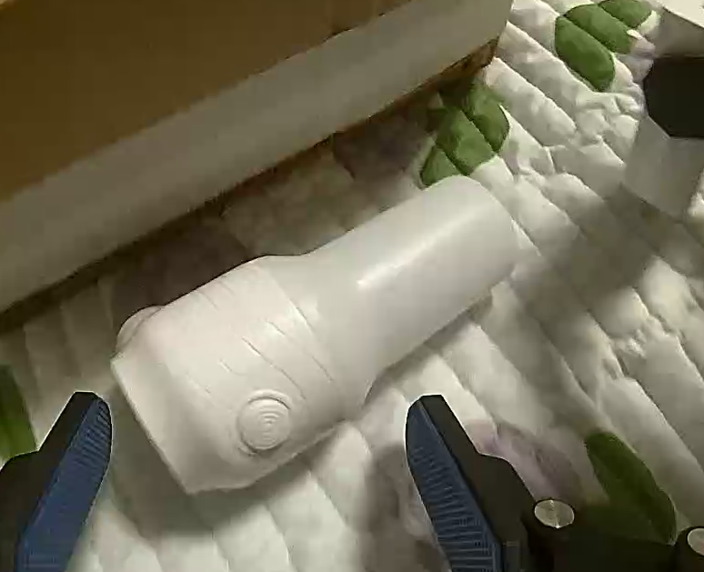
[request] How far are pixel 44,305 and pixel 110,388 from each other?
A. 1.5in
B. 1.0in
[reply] A
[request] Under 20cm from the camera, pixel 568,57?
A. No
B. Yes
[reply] B
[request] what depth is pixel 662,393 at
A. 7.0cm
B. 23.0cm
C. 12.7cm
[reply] C
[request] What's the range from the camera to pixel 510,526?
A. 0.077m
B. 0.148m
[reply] A
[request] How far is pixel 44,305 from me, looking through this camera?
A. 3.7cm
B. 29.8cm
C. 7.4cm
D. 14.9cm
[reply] D
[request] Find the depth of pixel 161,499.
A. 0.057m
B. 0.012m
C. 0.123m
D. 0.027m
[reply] C
